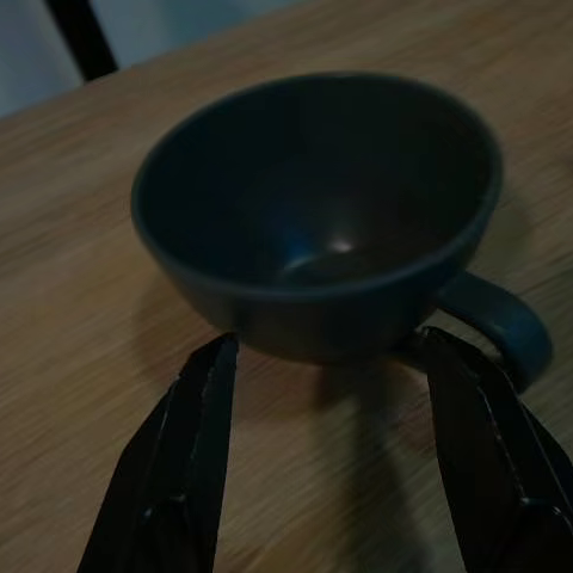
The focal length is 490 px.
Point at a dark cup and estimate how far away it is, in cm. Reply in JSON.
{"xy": [344, 253], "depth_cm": 18.7}
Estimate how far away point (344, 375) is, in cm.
15.8
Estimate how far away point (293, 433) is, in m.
0.147
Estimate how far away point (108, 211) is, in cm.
23.6
